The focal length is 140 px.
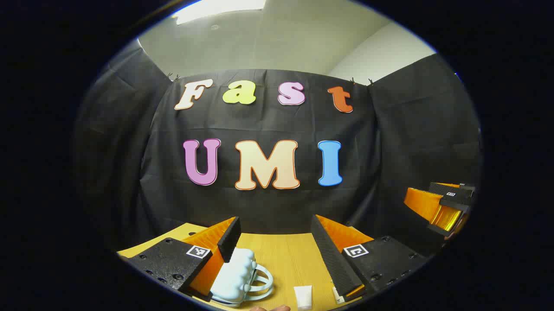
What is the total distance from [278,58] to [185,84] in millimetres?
1391

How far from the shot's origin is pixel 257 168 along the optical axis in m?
0.76

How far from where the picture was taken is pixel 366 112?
847 millimetres

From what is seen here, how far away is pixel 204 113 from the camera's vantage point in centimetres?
77.9

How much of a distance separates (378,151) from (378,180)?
228 millimetres

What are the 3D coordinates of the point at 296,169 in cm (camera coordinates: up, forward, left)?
(-7.7, 77.0, -11.1)

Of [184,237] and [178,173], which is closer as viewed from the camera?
[184,237]

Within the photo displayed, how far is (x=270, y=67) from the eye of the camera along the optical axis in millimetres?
1665

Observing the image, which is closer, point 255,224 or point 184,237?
point 184,237

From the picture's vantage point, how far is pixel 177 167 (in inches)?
29.33

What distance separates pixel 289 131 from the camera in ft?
2.59

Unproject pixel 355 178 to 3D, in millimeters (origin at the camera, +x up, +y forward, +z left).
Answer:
(-149, 766, -500)

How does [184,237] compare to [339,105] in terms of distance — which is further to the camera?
[339,105]

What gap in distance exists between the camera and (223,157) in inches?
29.89

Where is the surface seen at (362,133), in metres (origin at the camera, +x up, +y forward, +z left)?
(0.191, 0.814, -0.591)

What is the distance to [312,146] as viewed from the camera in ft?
2.57

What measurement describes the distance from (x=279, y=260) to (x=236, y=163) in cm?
61.4

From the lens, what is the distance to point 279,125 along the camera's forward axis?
2.583ft

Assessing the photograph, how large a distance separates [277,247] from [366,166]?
2.524ft

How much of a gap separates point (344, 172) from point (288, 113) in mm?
535

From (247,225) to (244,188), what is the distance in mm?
266
